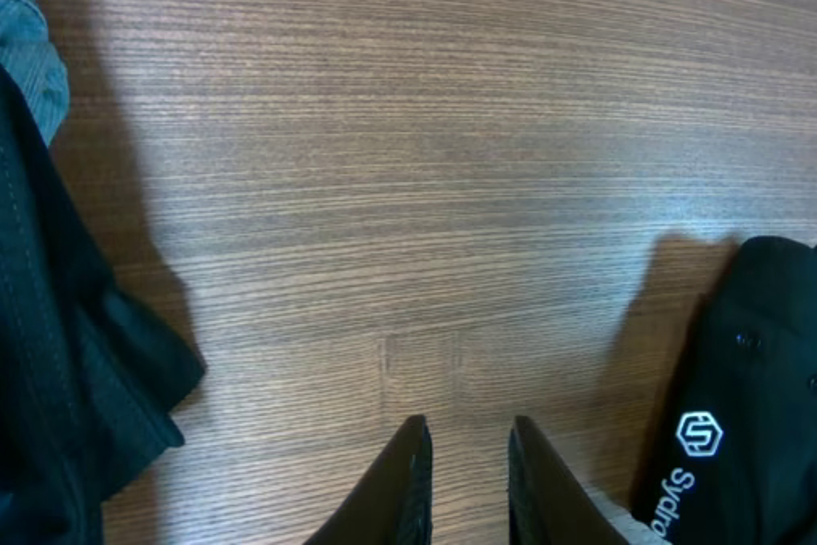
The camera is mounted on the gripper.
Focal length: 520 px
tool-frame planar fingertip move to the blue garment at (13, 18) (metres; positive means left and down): (0.16, -0.07)
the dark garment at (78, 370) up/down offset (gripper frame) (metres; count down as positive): 0.04
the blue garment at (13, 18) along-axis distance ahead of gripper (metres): 0.13
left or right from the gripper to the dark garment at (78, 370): left
